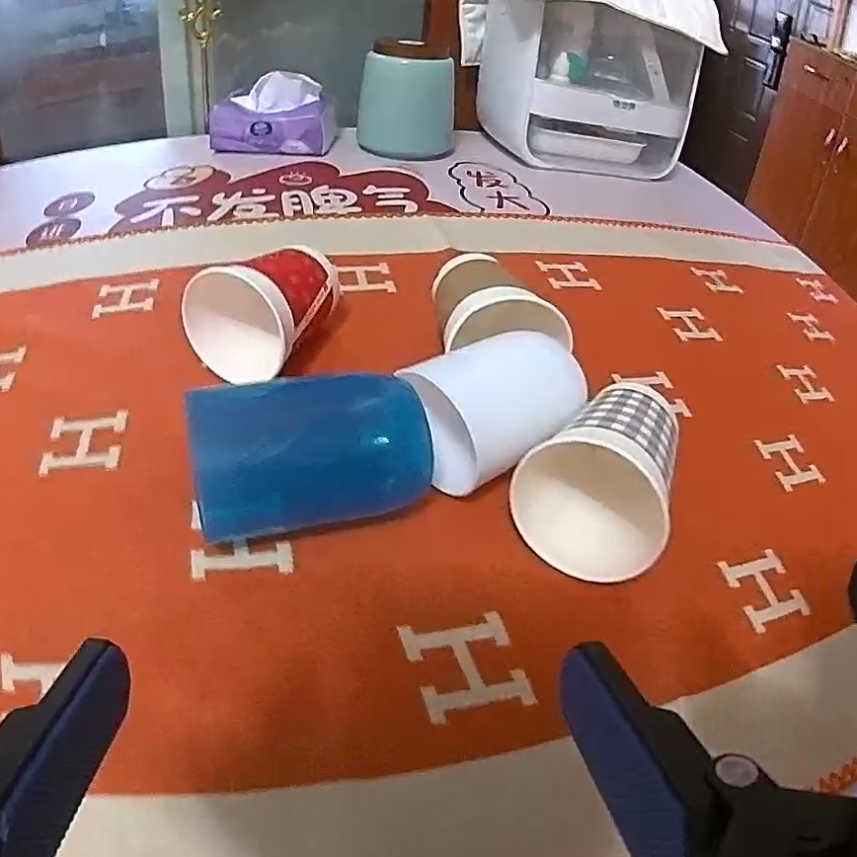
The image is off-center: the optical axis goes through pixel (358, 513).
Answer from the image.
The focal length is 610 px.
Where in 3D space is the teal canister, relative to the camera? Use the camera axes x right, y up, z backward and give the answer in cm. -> (6.6, 42.4, -55.6)
